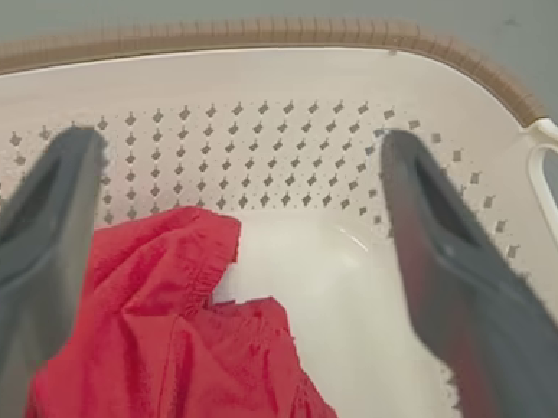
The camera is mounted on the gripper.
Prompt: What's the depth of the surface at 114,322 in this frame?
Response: approx. 303 millimetres

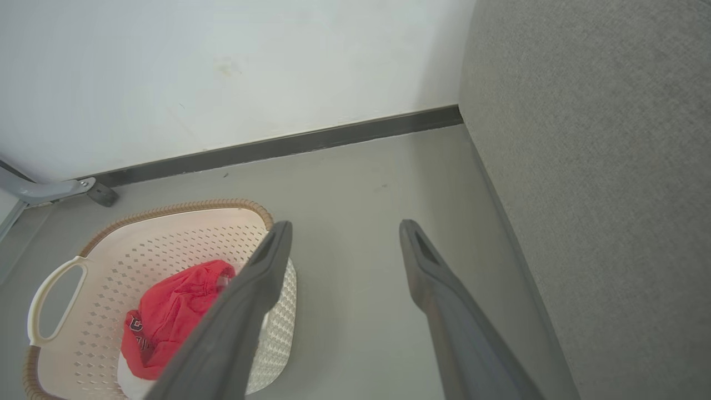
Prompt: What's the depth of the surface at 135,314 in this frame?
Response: approx. 384 millimetres

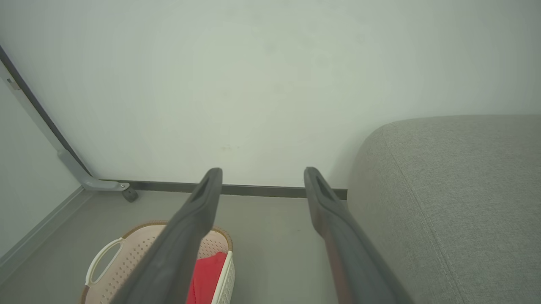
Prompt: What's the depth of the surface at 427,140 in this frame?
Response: approx. 341 millimetres

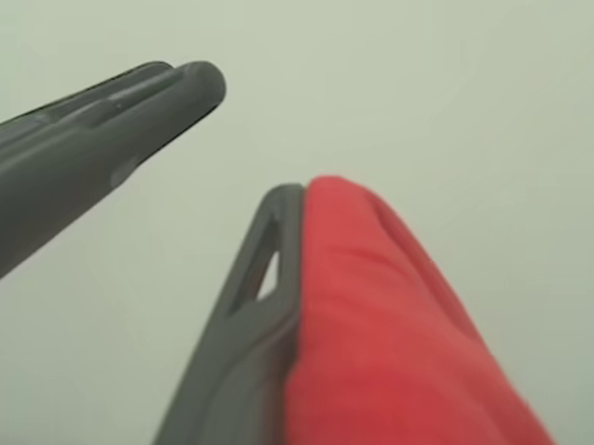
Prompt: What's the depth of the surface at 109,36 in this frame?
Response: approx. 623 millimetres

